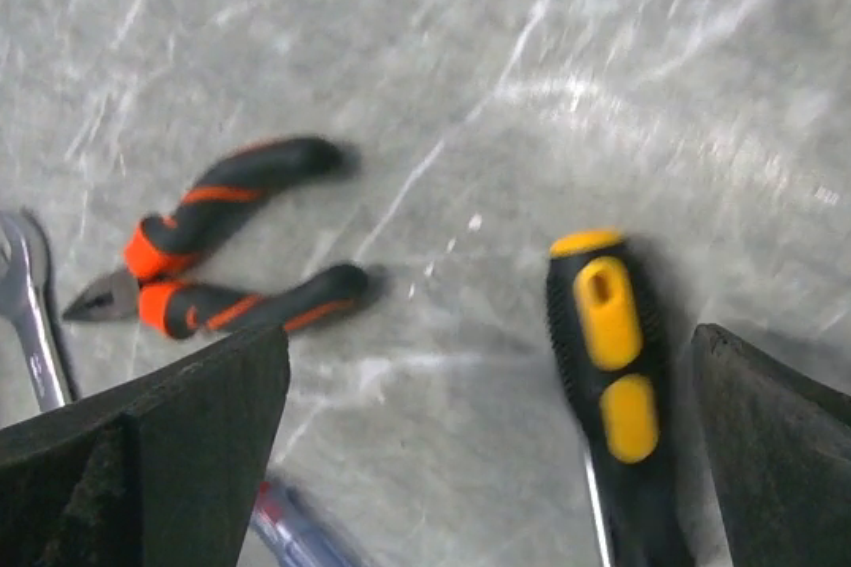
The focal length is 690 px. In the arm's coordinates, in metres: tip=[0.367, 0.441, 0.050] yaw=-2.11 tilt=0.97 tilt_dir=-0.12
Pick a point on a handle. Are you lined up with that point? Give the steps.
Handle: at (606, 325)
Where the gripper would land, going straight down: (558, 320)
Offset right in the image ≈ 0.023 m
Offset up in the image ≈ 0.002 m
Image right, in the arm's axes = (cos(yaw), sin(yaw)) = (cos(-2.11), sin(-2.11)) = (-0.513, -0.858)
Image up, in the arm's axes = (-sin(yaw), cos(yaw)) = (0.858, -0.513)
Move = offset right × image right + offset up × image up = 0.023 × (-0.513, -0.858) + 0.002 × (0.858, -0.513) = (-0.010, -0.021) m
New position = tip + move = (0.367, 0.441) + (-0.010, -0.021) = (0.357, 0.420) m
Distance to move = √((-0.010)² + (-0.021)²) = 0.023 m
Lined up (within 0.02 m)? 0.023 ≥ 0.02, so no
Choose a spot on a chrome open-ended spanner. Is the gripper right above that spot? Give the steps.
Chrome open-ended spanner: at (18, 276)
Where the gripper would land, going straight down: (558, 320)
Offset right in the image ≈ -0.257 m
Offset up in the image ≈ 0.003 m
Image right, in the arm's axes = (cos(yaw), sin(yaw)) = (cos(-2.11), sin(-2.11)) = (-0.513, -0.858)
Image up, in the arm's axes = (-sin(yaw), cos(yaw)) = (0.858, -0.513)
Move = offset right × image right + offset up × image up = -0.257 × (-0.513, -0.858) + 0.003 × (0.858, -0.513) = (0.134, 0.219) m
New position = tip + move = (0.367, 0.441) + (0.134, 0.219) = (0.501, 0.660) m
Distance to move = √(0.134² + 0.219²) = 0.257 m
Lined up (within 0.02 m)? 0.257 ≥ 0.02, so no
